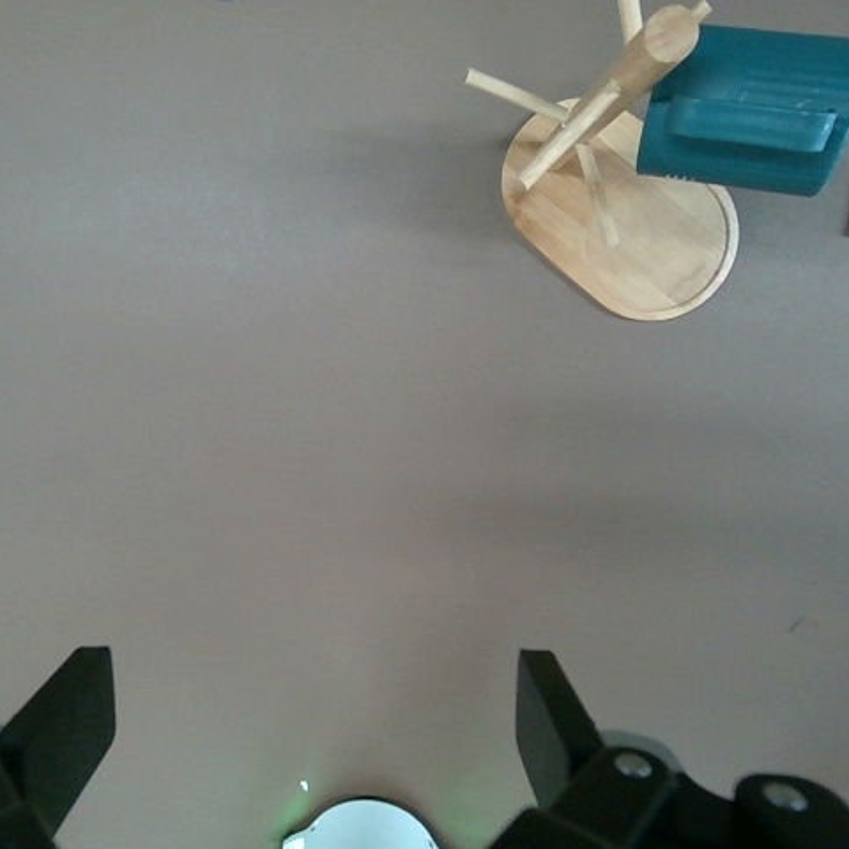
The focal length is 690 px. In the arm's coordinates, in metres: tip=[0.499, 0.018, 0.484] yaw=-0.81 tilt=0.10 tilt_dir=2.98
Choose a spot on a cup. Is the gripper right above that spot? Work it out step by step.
Cup: pixel (756, 107)
Where the gripper would land: (390, 419)
Error right in the picture: about 0.193 m
Error up in the picture: about 0.190 m
Picture right, in the arm's axes = (cos(yaw), sin(yaw)) = (cos(-0.81), sin(-0.81)) = (0.689, -0.724)
Picture up, in the arm's axes = (-sin(yaw), cos(yaw)) = (0.724, 0.689)
Move = error right * picture right + error up * picture up = 0.193 * (0.689, -0.724) + 0.190 * (0.724, 0.689) = (0.271, -0.009) m
Target = tip + move = (0.499, 0.018) + (0.271, -0.009) = (0.770, 0.009) m
Distance to move = sqrt(0.271^2 + (-0.009)^2) = 0.271 m
Lined up (within 0.02 m)? 0.271 >= 0.02, so no
